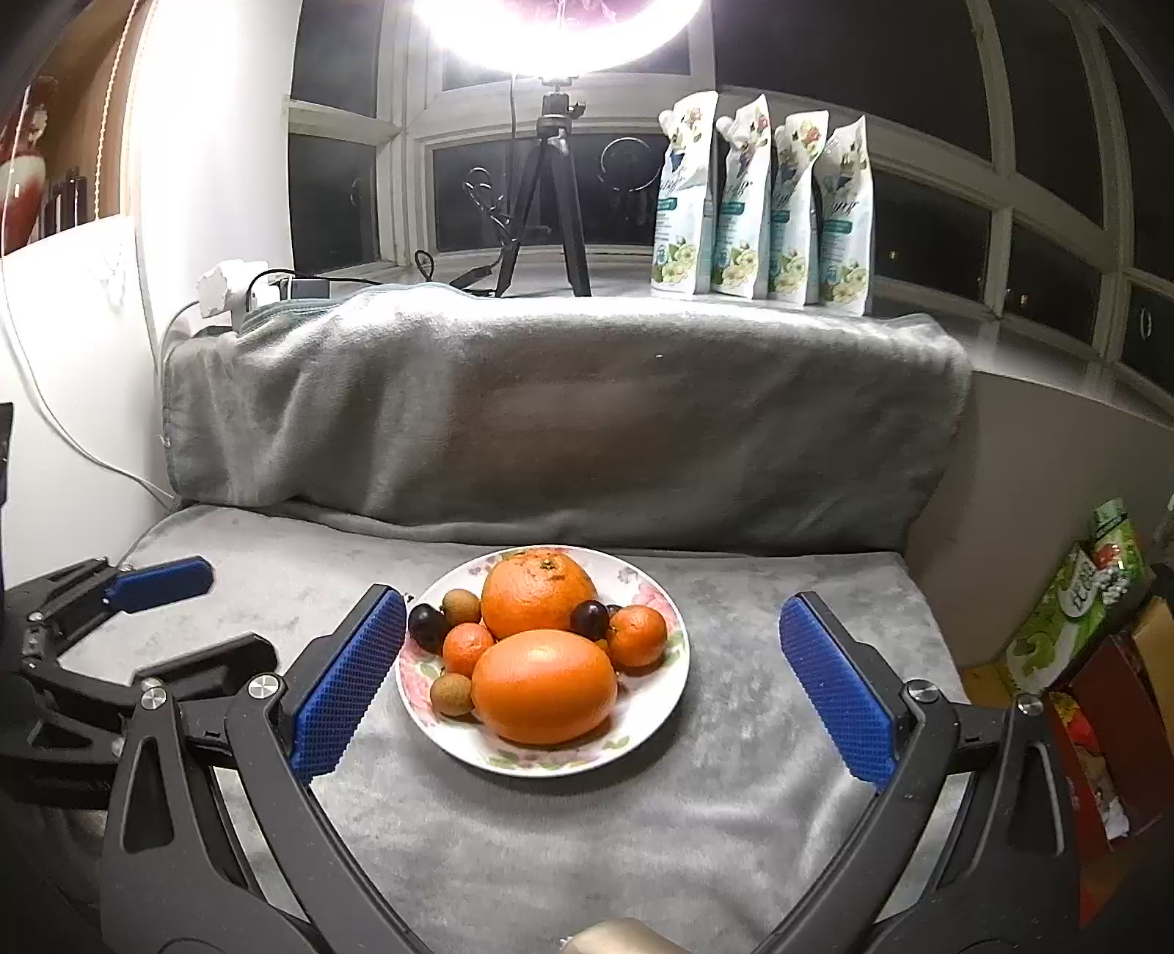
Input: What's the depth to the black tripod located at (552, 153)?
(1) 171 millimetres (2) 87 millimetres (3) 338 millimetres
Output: (3)
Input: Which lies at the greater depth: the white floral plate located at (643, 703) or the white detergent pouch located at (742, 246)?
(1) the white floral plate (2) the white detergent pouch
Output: (2)
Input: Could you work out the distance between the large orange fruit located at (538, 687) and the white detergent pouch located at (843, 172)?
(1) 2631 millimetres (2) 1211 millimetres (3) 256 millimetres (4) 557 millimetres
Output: (4)
